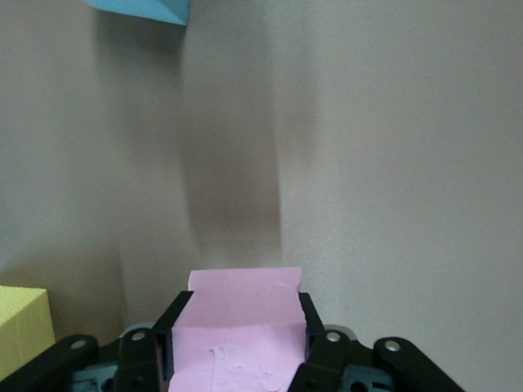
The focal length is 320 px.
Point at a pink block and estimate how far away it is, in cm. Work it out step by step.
Location: (239, 332)
Endpoints: (172, 329), (305, 329)
Size in the image = 305 - 172 = 133 px
Real size ≈ 5.3 cm
Distance from the camera = focal length * real size / size in the image = 320 * 5.3 / 133 = 12.8 cm
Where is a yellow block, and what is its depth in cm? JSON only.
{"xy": [26, 326], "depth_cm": 24.9}
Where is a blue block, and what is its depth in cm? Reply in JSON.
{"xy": [178, 12], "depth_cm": 19.1}
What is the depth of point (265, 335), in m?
0.127
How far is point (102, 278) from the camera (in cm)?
26.3
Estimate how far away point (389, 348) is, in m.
0.106
